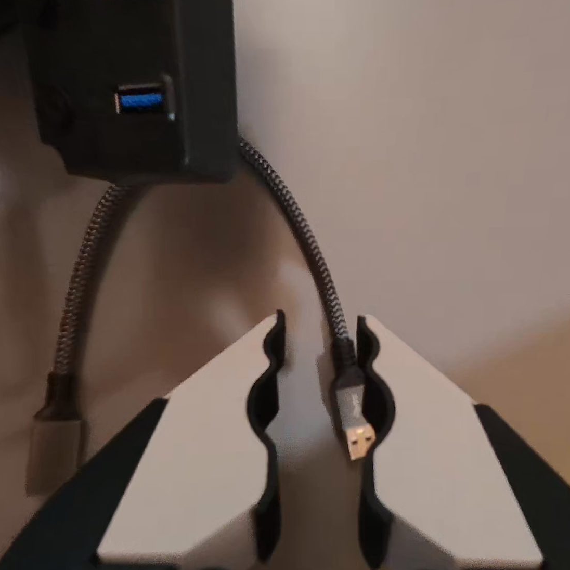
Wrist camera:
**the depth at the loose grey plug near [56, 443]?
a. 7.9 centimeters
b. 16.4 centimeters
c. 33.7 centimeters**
b.

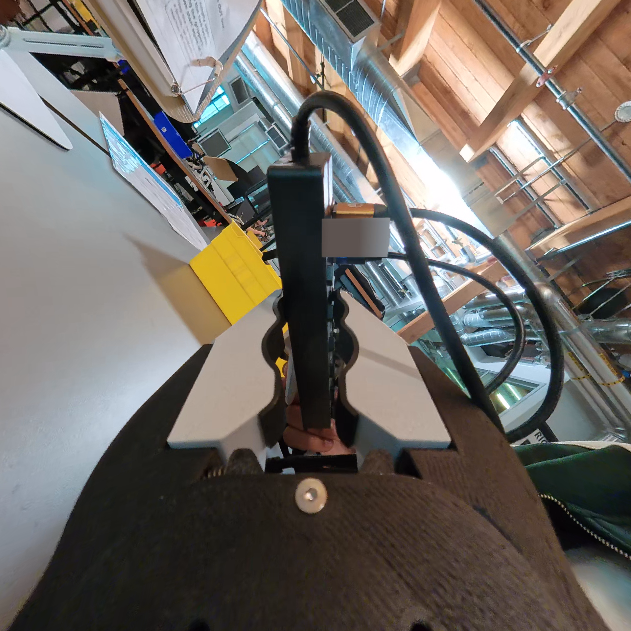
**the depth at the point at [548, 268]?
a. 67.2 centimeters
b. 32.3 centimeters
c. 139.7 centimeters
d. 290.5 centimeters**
d.

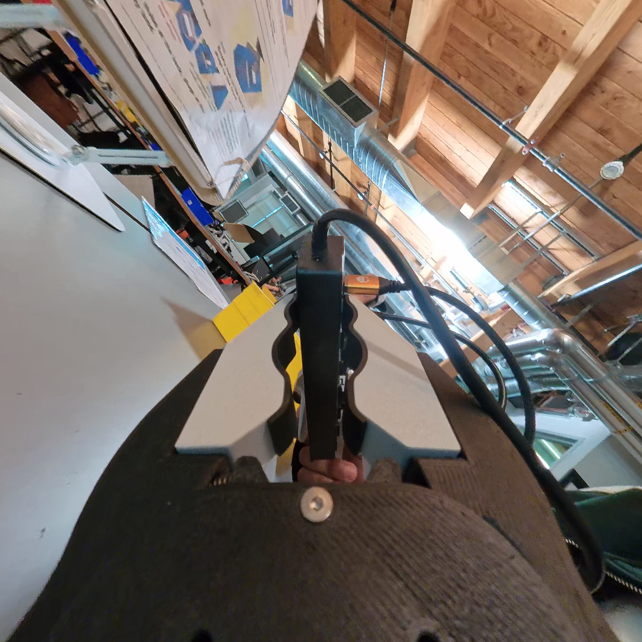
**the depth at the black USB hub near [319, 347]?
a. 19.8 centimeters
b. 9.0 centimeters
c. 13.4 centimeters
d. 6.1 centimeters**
c.

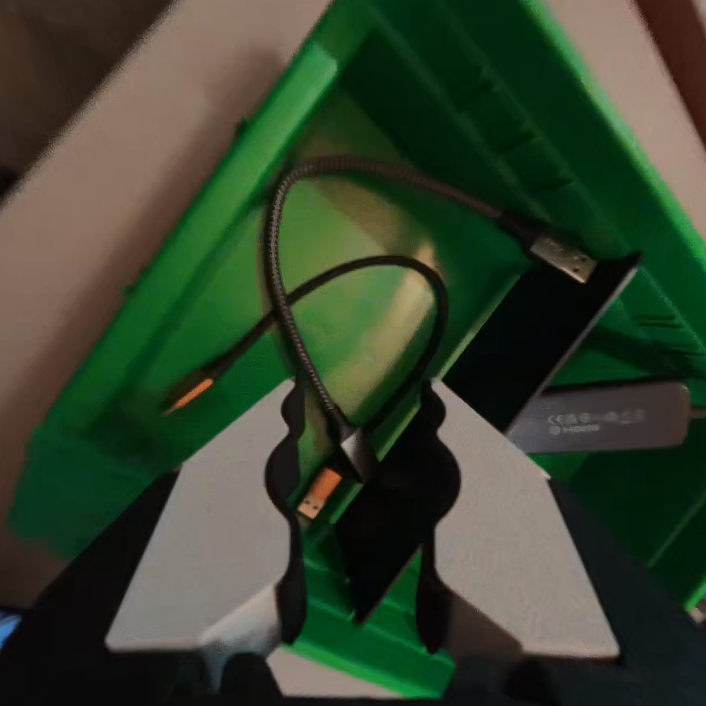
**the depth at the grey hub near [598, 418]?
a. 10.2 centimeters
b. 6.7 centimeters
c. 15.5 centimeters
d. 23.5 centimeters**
d.

